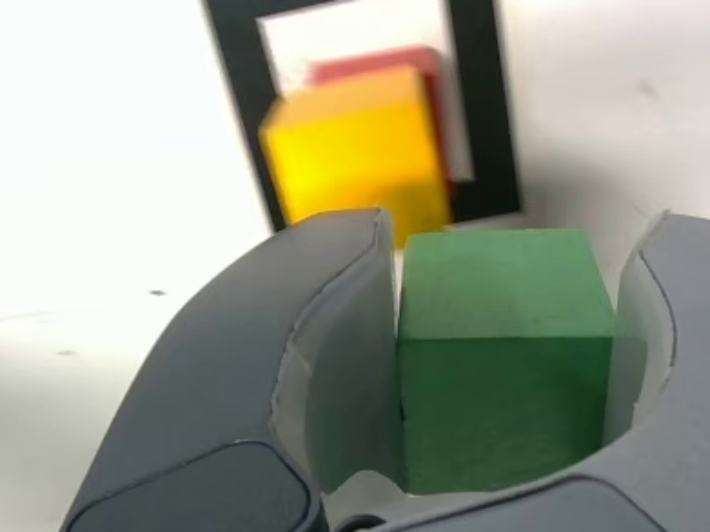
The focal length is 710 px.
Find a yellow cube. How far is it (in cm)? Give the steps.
Location: (349, 142)
Edges: (274, 184), (435, 149)
Size in the image = sqrt((435 - 274)**2 + (184 - 149)**2) = 165 px
Physical size ~ 4.2 cm
Distance = focal length * physical size / size in the image = 710 * 4.2 / 165 = 18.1 cm
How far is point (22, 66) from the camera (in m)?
0.246
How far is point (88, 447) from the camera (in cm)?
32.7
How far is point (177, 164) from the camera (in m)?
0.263
